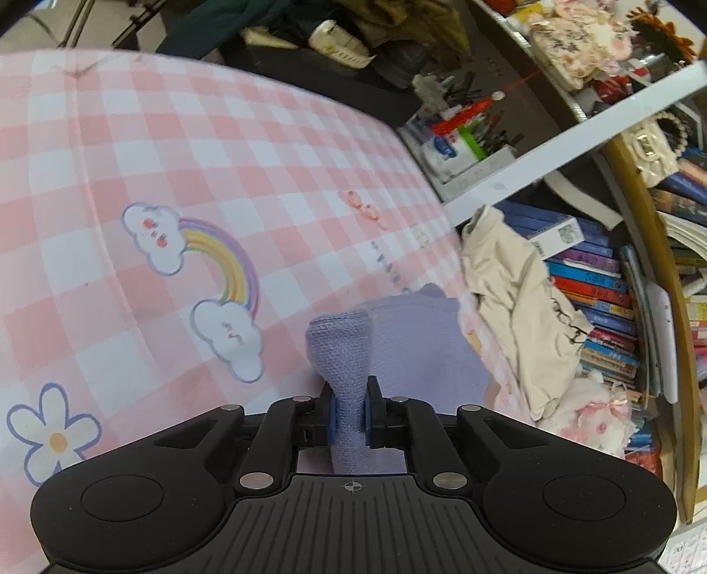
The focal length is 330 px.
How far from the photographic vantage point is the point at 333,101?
1.210 feet

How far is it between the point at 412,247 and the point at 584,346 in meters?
0.429

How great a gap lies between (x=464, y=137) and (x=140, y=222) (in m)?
0.545

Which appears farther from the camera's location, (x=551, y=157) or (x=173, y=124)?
(x=551, y=157)

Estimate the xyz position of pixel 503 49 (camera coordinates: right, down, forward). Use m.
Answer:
(0.340, -0.582, 0.525)

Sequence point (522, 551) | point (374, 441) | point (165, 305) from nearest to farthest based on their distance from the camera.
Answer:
point (522, 551)
point (374, 441)
point (165, 305)

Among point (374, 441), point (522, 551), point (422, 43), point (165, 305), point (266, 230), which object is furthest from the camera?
point (422, 43)

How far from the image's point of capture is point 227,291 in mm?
156

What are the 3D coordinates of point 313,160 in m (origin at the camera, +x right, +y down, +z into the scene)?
(-0.037, -0.127, 0.269)

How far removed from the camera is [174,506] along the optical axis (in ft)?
0.153

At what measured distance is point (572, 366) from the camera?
0.465 m

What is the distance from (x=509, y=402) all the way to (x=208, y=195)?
422 mm

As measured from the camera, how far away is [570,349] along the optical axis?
474 mm

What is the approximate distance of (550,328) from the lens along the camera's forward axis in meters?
0.463

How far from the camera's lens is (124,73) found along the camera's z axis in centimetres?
14.1

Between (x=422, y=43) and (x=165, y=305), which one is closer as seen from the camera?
(x=165, y=305)

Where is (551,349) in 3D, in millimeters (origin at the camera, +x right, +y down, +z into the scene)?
(315, 72, 460)

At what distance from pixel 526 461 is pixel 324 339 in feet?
0.266

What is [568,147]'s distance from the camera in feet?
1.227

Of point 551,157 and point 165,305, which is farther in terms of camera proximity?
point 551,157

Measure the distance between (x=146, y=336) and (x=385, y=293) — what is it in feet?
0.613

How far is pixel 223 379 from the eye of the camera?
0.446 ft

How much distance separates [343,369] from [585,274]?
557 millimetres
